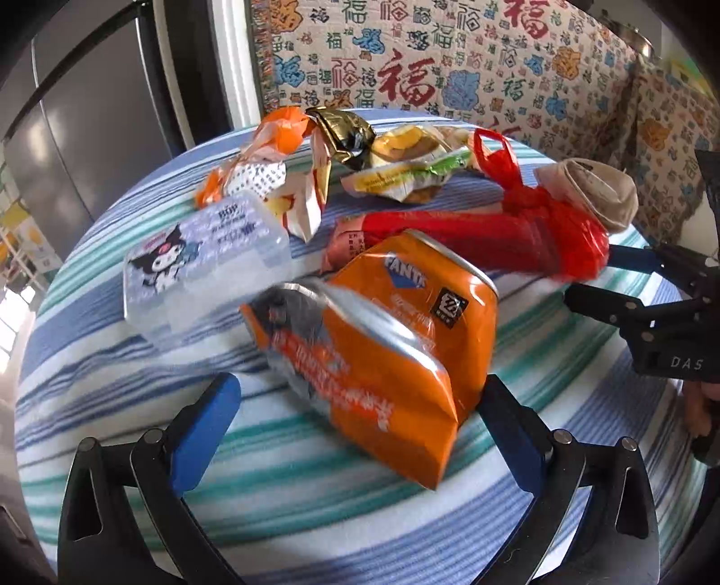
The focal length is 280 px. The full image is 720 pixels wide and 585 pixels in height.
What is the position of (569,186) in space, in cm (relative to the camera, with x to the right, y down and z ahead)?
(13.4, -7.0, 12.8)

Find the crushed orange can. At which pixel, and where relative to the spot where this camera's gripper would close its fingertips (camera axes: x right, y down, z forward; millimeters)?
(387, 342), offset (8, -23, -62)

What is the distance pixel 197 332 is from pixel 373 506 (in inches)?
4.59

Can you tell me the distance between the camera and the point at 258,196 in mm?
145

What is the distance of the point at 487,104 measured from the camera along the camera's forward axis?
46.2 centimetres

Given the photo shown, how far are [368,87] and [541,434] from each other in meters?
0.600

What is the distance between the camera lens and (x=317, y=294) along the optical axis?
2.99 inches

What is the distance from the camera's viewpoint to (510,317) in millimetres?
135

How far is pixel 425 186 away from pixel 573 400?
0.158 m

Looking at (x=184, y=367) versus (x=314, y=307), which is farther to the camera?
(x=184, y=367)

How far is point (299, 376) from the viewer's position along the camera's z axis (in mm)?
87

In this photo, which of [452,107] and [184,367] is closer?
[184,367]

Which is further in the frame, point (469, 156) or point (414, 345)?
point (469, 156)

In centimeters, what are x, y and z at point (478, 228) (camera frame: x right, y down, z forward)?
(5.9, -3.4, 12.5)

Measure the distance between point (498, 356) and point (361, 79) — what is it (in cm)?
55.5

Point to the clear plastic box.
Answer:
(203, 266)

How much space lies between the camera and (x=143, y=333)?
0.104 m

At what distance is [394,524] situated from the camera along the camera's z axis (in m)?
0.080

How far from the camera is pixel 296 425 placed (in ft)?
0.340

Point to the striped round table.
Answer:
(315, 504)
